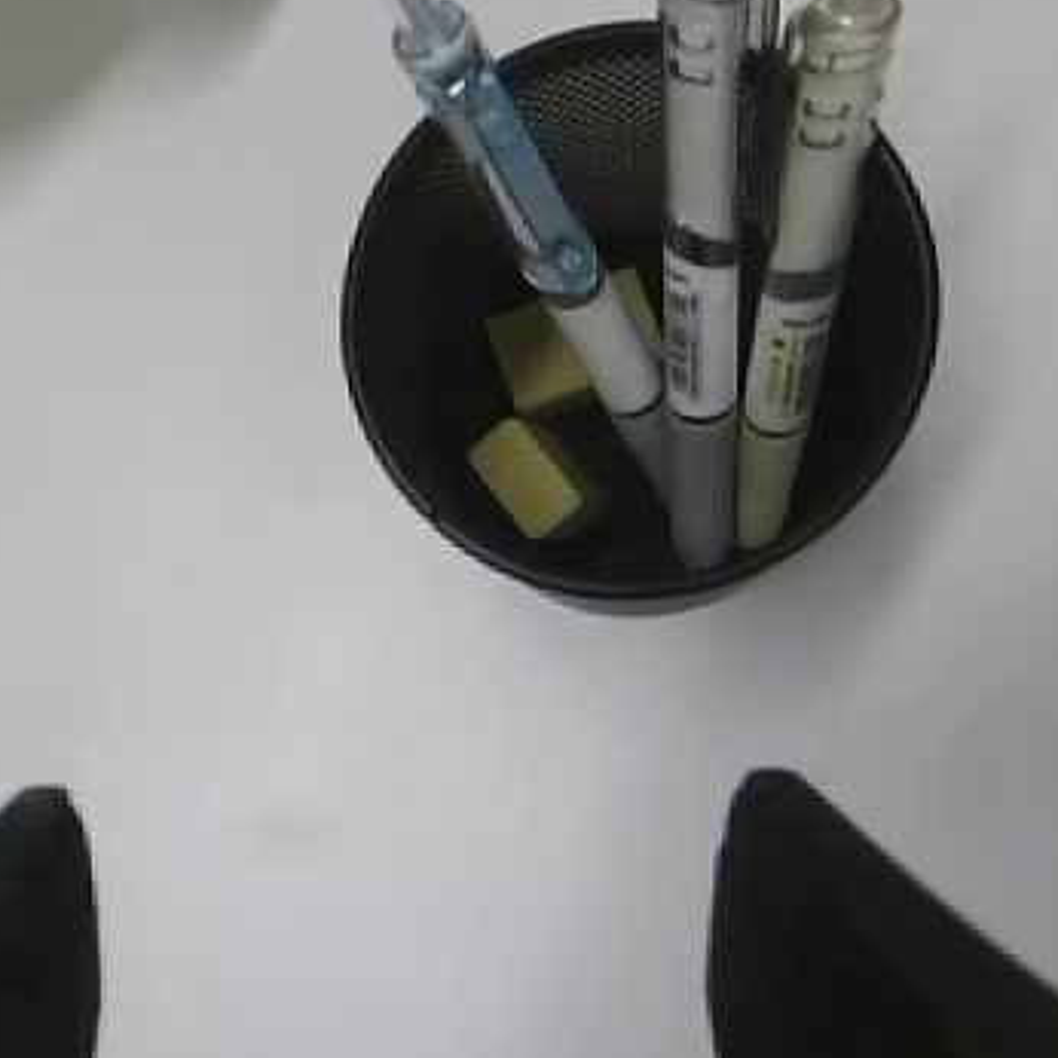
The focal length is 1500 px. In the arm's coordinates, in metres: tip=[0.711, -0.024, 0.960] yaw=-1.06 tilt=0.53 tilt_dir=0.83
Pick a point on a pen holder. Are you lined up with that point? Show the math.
Pen holder: pixel (432, 270)
Going straight down, the gripper lands at: (553, 769)
Gap right in the picture ≈ -0.014 m
Gap up in the picture ≈ 0.085 m
Picture right, in the arm's axes = (cos(yaw), sin(yaw)) = (cos(-1.06), sin(-1.06)) = (0.489, -0.872)
Picture up, in the arm's axes = (-sin(yaw), cos(yaw)) = (0.872, 0.489)
Move = gap right * picture right + gap up * picture up = -0.014 * (0.489, -0.872) + 0.085 * (0.872, 0.489) = (0.067, 0.054) m
New position = tip + move = (0.711, -0.024) + (0.067, 0.054) = (0.778, 0.030) m
Length of the move = sqrt(0.067^2 + 0.054^2) = 0.086 m
Lined up (within 0.02 m)? 0.086 >= 0.02, so no
